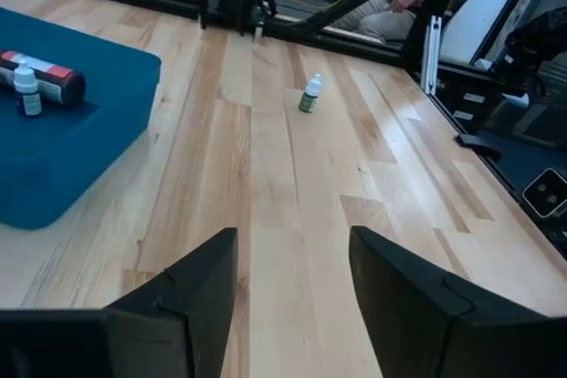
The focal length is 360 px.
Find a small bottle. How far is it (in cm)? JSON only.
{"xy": [307, 103], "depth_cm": 46.5}
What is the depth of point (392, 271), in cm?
7.6
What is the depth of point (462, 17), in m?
2.654
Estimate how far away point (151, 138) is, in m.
0.348
